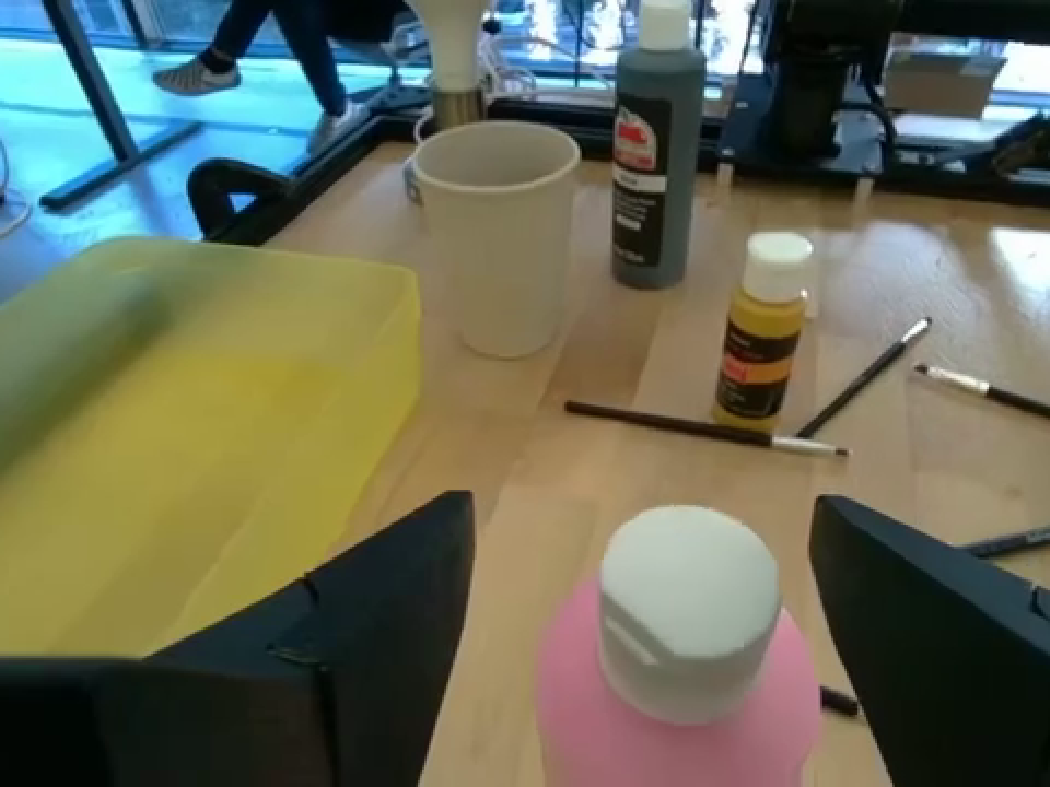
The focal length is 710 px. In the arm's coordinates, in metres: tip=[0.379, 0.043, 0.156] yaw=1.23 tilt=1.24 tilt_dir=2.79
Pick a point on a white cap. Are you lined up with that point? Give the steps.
White cap: at (685, 591)
Where the gripper would land if it went straight down: (639, 533)
Gap right in the image ≈ 0.006 m
Gap up in the image ≈ -0.011 m
Image right, in the arm's axes = (cos(yaw), sin(yaw)) = (cos(1.23), sin(1.23)) = (0.334, 0.942)
Image up, in the arm's axes = (-sin(yaw), cos(yaw)) = (-0.942, 0.334)
Move = gap right × image right + gap up × image up = 0.006 × (0.334, 0.942) + (-0.011) × (-0.942, 0.334) = (0.012, 0.002) m
New position = tip + move = (0.379, 0.043) + (0.012, 0.002) = (0.391, 0.045) m
Distance to move = √(0.012² + 0.002²) = 0.012 m
Lined up (within 0.02 m)? 0.012 < 0.02, so yes
